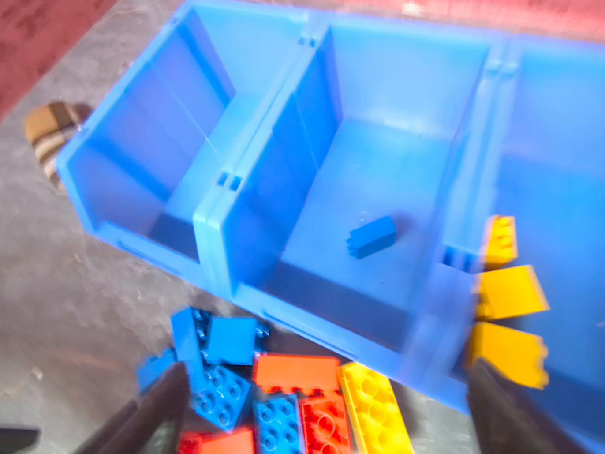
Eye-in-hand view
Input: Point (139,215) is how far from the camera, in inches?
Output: 12.8 in
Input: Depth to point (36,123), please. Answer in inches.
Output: 15.9 in
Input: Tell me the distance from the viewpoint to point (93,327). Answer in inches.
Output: 12.6 in
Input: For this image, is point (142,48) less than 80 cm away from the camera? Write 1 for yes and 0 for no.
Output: 1
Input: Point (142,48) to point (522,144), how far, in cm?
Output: 55.3 cm
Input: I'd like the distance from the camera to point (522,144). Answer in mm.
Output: 262 mm
